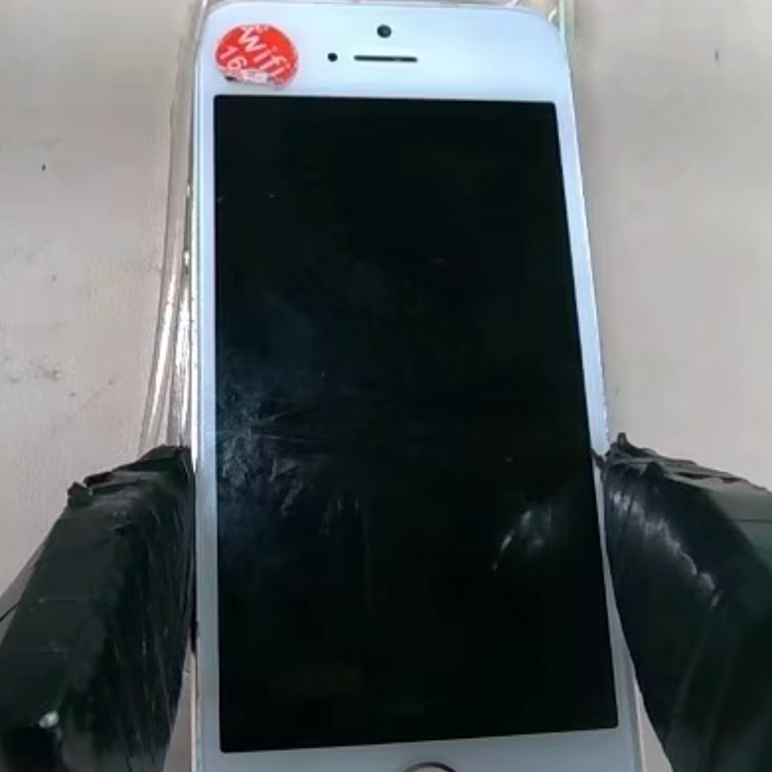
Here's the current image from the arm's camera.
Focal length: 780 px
To grasp the small round red sticker, the gripper must open about 1.1 centimetres.
Taking depth into account, the white smartphone at (415, 703) and the small round red sticker at (253, 52) are 8.8 centimetres apart.
